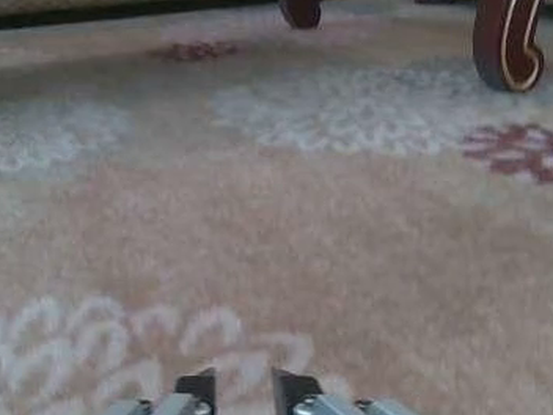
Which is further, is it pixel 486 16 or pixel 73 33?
pixel 73 33

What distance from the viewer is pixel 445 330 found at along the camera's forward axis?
40.8 centimetres

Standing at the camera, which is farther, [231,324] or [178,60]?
[178,60]

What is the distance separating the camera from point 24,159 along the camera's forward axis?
712 millimetres

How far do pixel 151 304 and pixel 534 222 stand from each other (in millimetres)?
338

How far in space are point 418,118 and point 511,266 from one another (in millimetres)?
380

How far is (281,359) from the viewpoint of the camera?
379 mm

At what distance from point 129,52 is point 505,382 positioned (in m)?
1.12

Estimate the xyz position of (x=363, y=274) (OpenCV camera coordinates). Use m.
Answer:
(0.065, 0.051, 0.471)

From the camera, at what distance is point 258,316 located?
0.42 m

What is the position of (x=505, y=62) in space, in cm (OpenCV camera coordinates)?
(32.2, -20.5, 92.0)

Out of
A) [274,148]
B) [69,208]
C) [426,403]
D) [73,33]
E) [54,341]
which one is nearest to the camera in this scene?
[426,403]

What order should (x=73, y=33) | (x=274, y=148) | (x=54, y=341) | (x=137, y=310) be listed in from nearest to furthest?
1. (x=54, y=341)
2. (x=137, y=310)
3. (x=274, y=148)
4. (x=73, y=33)

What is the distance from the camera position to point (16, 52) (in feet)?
4.46

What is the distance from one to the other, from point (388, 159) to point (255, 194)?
171 mm

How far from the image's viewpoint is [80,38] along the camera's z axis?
1.49 m

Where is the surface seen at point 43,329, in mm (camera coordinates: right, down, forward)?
(-159, 83, 403)

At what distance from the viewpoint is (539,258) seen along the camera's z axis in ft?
1.62

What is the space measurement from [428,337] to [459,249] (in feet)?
0.42

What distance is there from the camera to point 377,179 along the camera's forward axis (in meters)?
0.64

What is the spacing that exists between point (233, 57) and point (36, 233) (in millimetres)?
775

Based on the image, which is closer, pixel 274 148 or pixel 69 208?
pixel 69 208

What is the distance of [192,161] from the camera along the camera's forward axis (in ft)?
2.29
